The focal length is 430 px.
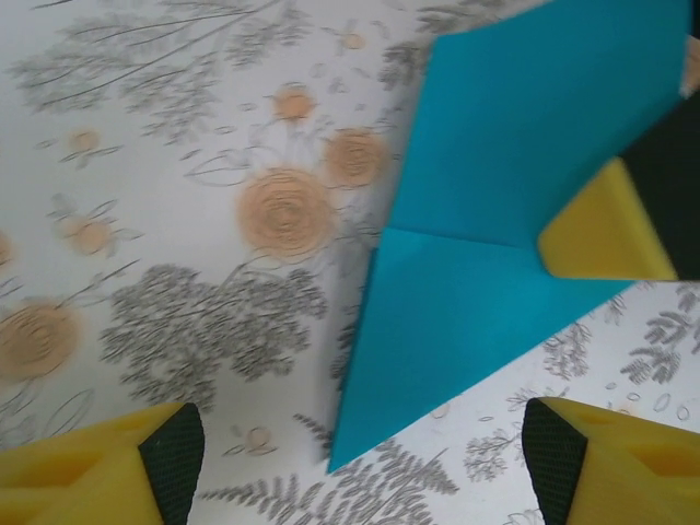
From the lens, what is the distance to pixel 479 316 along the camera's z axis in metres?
0.150

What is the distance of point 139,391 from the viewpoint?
0.158 m

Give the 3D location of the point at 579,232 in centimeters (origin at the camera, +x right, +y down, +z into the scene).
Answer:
(6.7, -0.9, 12.7)

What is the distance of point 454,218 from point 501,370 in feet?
0.238

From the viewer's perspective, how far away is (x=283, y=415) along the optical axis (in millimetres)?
165

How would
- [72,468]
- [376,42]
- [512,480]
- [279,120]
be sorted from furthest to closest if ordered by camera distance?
[376,42] → [279,120] → [512,480] → [72,468]

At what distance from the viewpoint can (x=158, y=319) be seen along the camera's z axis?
166mm

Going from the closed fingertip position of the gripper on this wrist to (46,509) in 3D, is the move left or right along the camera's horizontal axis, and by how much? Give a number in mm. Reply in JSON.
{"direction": "left", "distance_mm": 42}

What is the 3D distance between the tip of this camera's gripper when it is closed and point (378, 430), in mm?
70

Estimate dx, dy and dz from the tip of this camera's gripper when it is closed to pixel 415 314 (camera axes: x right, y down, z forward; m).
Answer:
(0.021, -0.015, 0.064)

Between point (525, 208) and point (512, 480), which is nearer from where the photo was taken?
point (525, 208)

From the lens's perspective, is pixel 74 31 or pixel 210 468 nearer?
pixel 210 468

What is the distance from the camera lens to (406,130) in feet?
0.676

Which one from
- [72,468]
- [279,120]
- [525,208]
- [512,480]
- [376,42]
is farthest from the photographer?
[376,42]

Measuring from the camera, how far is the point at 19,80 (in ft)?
0.585

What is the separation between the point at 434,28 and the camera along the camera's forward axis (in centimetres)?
22.4

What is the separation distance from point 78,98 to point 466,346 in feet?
0.621

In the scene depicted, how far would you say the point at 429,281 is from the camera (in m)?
0.157

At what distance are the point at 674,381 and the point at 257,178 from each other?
0.215 m

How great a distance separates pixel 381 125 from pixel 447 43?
0.047m

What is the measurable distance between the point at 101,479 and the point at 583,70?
188mm

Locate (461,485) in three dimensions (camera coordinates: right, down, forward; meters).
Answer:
(0.043, 0.090, 0.171)

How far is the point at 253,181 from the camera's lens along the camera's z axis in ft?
0.611

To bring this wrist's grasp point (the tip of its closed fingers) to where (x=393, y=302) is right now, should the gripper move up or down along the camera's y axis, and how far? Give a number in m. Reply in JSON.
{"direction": "up", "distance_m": 0.020}

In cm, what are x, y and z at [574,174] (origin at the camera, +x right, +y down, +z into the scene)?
(7.7, -3.1, 14.8)

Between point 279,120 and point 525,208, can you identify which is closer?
point 525,208

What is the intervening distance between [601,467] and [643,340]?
0.558ft
